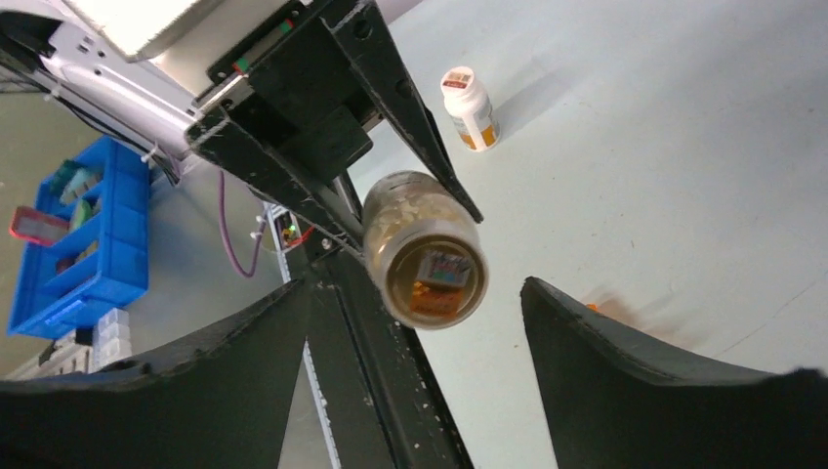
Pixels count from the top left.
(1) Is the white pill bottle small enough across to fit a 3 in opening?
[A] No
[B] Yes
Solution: B
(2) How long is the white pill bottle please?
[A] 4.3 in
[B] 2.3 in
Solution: A
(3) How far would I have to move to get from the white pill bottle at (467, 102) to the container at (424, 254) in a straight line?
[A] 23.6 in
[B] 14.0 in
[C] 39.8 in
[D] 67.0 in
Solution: B
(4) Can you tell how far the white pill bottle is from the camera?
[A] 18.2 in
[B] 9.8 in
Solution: A
